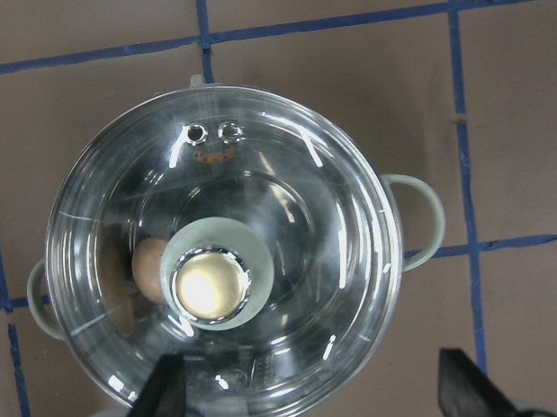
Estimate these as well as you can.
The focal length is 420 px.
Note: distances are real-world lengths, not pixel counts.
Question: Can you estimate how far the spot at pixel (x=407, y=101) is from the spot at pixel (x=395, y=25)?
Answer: 7.3 cm

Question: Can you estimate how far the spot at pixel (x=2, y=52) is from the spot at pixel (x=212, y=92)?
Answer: 27.8 cm

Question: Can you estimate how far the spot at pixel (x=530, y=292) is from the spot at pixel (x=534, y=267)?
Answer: 2.6 cm

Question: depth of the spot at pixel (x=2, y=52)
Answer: 41.4 cm

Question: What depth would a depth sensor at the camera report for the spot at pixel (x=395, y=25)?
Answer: 40.0 cm

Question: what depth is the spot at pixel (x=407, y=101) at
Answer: 40.5 cm

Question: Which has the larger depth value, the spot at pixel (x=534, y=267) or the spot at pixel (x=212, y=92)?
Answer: the spot at pixel (x=534, y=267)

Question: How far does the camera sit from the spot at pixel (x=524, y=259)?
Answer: 41.4 cm

